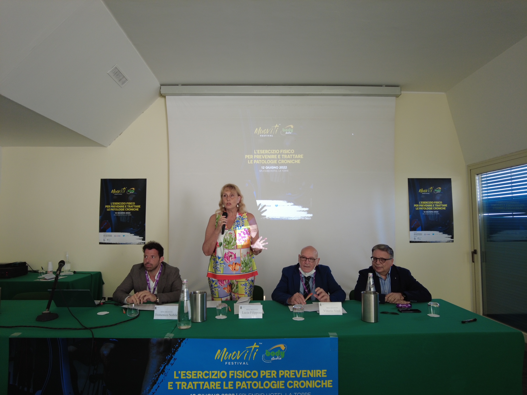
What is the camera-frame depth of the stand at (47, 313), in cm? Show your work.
Opposite edges: (64, 261), (40, 321)
Real size across the line of sight ≈ 45.9 cm
Size in the image = √((64 − 40)² + (321 − 261)²) = 65 px
Focal length ≈ 300 px
Distance = focal length × real size / size in the image = 300 × 45.9 / 65 = 211.8 cm
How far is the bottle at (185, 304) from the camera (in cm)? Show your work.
Opposite edges: (185, 279), (184, 328)
Real size across the line of sight ≈ 31.7 cm
Size in the image = √((185 − 184)² + (328 − 279)²) = 49 px
Distance = focal length × real size / size in the image = 300 × 31.7 / 49 = 194.1 cm
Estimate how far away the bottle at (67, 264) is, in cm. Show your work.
Opposite edges: (66, 252), (69, 274)
Real size across the line of sight ≈ 27.5 cm
Size in the image = √((69 − 66)² + (274 − 252)²) = 22 px
Distance = focal length × real size / size in the image = 300 × 27.5 / 22 = 375.0 cm
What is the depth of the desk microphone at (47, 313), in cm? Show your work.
Opposite edges: (64, 261), (40, 321)
Real size across the line of sight ≈ 46.0 cm
Size in the image = √((64 − 40)² + (321 − 261)²) = 65 px
Distance = focal length × real size / size in the image = 300 × 46.0 / 65 = 212.3 cm
